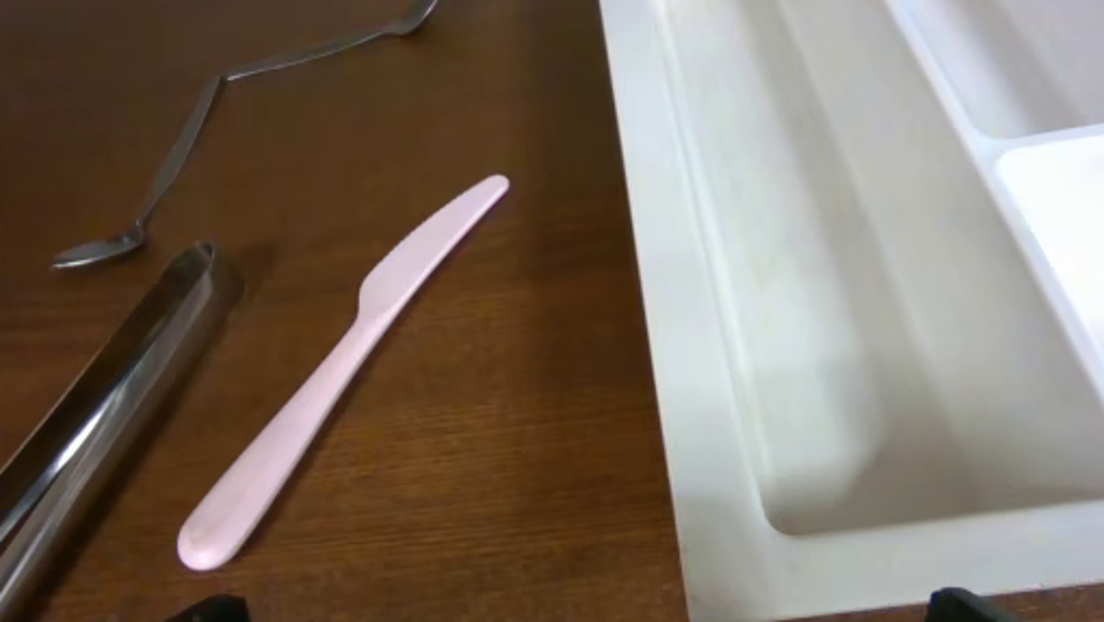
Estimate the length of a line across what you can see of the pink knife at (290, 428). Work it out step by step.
True size ≈ 16.4 cm
Endpoints: (188, 566), (468, 190)
Apparent size = √((468 - 188)² + (566 - 190)²) = 469 px
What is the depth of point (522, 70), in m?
0.318
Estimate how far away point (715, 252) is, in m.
0.244
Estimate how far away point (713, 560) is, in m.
0.150
